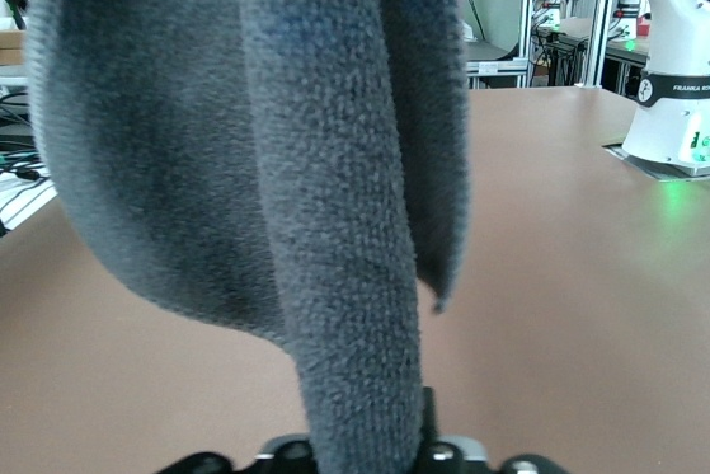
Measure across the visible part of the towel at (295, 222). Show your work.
Actual span ≈ 10.4 cm
Edges: (73, 222), (465, 222)
Span in the image = 465 - 73 = 392 px
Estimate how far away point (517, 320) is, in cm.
45.6
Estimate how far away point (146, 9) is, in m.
0.12
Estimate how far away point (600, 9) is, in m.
1.35
